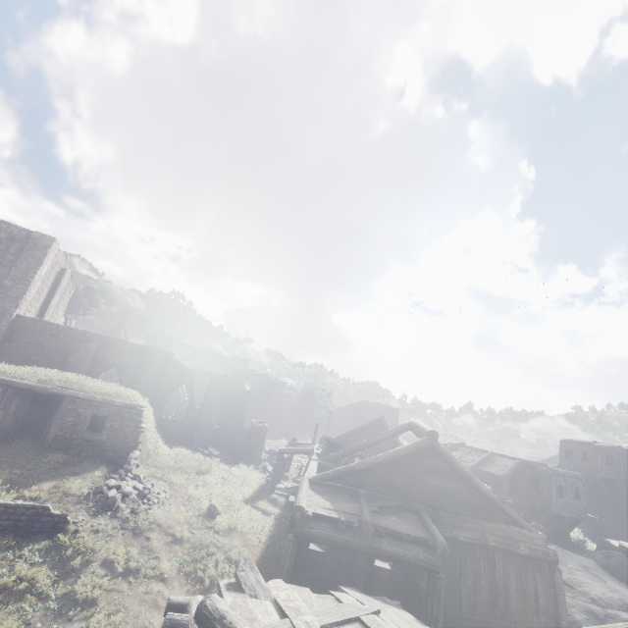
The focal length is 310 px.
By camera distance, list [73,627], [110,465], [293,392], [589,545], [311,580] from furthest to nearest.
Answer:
[293,392], [589,545], [110,465], [311,580], [73,627]

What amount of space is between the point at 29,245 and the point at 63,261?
4.86m

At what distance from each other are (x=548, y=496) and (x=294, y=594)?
2706cm

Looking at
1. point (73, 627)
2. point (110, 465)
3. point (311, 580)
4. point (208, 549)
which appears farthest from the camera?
point (110, 465)

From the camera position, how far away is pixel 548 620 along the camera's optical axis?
10609 millimetres

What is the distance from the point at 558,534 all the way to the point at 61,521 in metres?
34.9

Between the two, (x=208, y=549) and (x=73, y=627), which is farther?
(x=208, y=549)

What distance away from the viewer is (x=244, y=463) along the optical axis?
2578cm

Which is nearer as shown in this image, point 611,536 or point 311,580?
point 311,580

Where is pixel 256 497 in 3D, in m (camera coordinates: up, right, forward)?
(-11.02, -3.46, 18.91)

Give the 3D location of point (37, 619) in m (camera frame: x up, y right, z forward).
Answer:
(-7.66, -6.92, 7.87)

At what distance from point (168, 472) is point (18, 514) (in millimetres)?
7379

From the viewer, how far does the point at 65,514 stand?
1077 cm

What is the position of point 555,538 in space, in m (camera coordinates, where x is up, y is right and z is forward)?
(-19.00, 20.50, 26.61)

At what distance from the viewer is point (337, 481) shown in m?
12.3

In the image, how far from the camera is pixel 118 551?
33.9 ft

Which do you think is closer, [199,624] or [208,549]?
[199,624]

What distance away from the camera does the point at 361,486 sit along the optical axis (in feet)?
40.2

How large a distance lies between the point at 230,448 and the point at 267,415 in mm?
24454

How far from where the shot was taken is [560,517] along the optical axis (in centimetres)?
2831

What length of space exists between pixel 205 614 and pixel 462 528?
10.4 meters

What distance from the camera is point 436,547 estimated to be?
9.58 m

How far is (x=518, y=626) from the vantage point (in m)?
10.5
